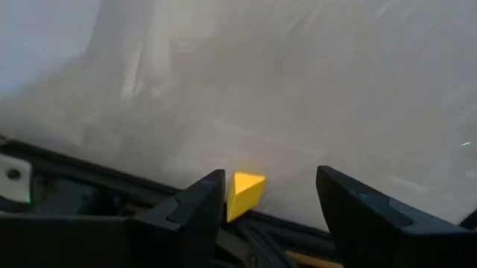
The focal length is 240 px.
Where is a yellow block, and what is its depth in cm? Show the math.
Location: (246, 190)
Opposite edges: (238, 215), (250, 174)
Apparent size = √((250 − 238)² + (215 − 174)²) = 43 px
True size ≈ 3.7 cm
Depth = focal length × true size / apparent size = 240 × 3.7 / 43 = 20.7 cm
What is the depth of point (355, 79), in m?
0.17
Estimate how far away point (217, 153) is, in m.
0.20
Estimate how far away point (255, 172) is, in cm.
20.9
